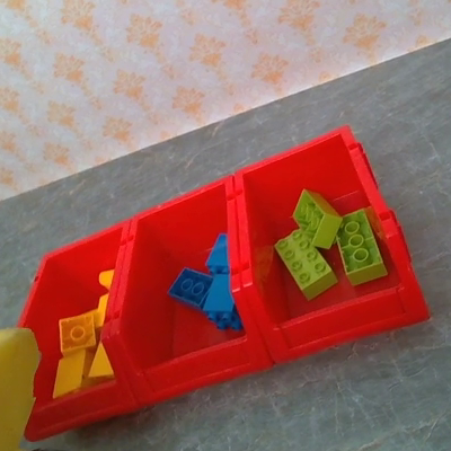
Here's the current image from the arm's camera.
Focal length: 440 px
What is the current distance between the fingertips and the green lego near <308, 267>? Approx. 29.6 cm
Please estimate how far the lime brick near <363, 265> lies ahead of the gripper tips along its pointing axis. Approx. 23.2 cm
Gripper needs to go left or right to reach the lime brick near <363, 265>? Right
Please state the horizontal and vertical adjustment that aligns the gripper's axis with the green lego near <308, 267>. Right: 4.2 cm, down: 15.9 cm
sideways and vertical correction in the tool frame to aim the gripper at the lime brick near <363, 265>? Right: 8.6 cm, down: 14.7 cm
